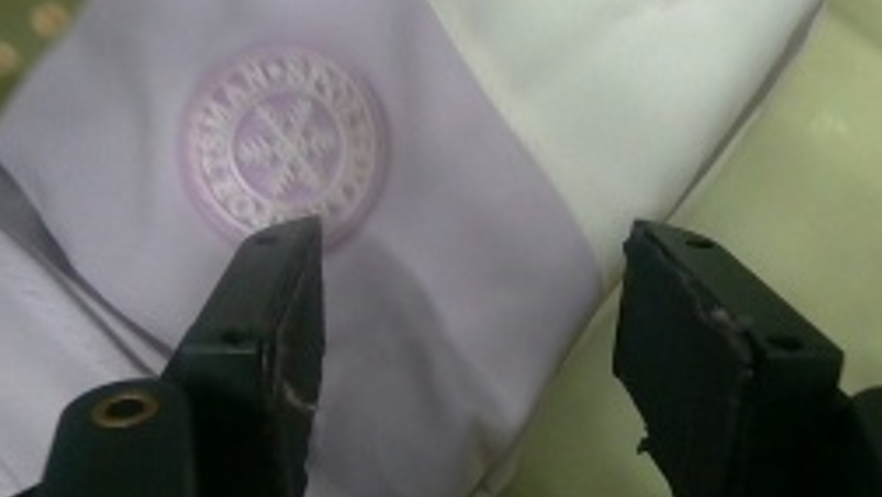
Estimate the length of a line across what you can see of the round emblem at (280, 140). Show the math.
Actual size ~ 2.8 cm
Opposite edges: (187, 140), (383, 140)
Apparent size = 383 - 187 = 196 px
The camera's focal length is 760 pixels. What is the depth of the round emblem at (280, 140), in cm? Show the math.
Distance from the camera = focal length * actual size / apparent size = 760 * 2.8 / 196 = 10.9 cm
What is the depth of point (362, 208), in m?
0.11
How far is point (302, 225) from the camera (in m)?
0.10
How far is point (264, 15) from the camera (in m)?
0.11
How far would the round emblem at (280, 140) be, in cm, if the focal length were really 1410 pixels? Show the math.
Distance from the camera = focal length * actual size / apparent size = 1410 * 2.8 / 196 = 20.1 cm
